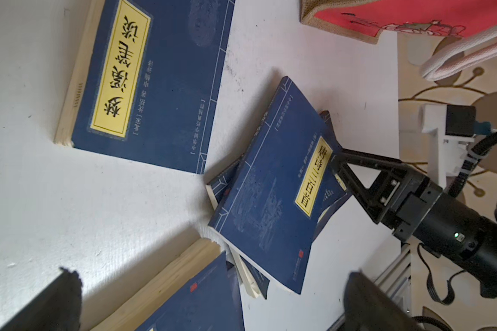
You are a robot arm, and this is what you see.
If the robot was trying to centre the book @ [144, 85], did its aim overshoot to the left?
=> No
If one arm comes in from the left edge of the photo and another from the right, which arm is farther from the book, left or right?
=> Right
